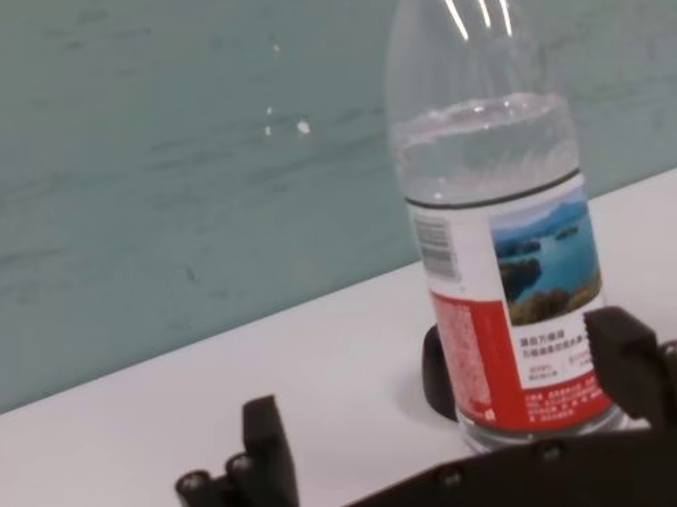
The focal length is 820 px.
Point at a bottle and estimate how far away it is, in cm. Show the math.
Pixel: (480, 128)
Endpoints: (404, 191), (577, 151)
Apparent size = sqrt((577 - 404)^2 + (191 - 151)^2) = 178 px
True size: about 6.0 cm
Depth = focal length * true size / apparent size = 820 * 6.0 / 178 = 27.6 cm
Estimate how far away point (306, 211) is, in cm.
59.0
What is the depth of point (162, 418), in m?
0.479
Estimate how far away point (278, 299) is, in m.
0.596
